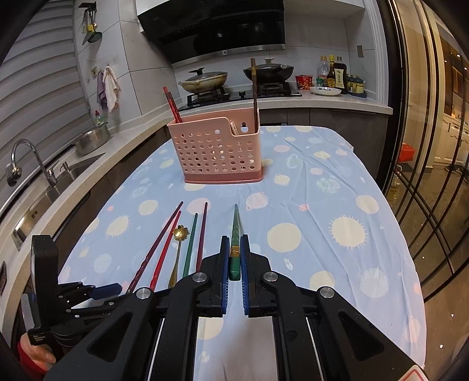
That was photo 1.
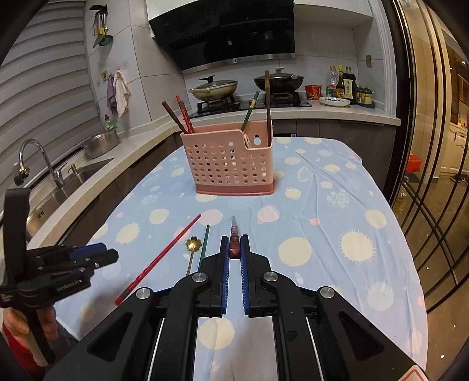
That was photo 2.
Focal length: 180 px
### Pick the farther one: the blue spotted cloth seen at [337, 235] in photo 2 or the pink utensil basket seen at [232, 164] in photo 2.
pink utensil basket

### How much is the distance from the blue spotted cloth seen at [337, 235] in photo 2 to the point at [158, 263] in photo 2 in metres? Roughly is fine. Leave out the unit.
0.30

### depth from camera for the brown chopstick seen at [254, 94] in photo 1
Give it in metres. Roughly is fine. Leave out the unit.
0.32

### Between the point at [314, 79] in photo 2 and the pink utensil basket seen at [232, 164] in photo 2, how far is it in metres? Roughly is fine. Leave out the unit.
1.28

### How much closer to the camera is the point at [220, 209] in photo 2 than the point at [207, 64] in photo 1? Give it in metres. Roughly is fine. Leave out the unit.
0.78

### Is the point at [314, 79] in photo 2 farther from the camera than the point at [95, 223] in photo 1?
Yes.

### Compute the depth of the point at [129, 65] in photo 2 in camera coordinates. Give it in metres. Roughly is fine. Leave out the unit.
0.73

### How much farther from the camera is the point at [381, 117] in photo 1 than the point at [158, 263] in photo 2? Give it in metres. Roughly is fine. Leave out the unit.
0.42

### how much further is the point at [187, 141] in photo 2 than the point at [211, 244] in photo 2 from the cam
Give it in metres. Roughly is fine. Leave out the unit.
0.06

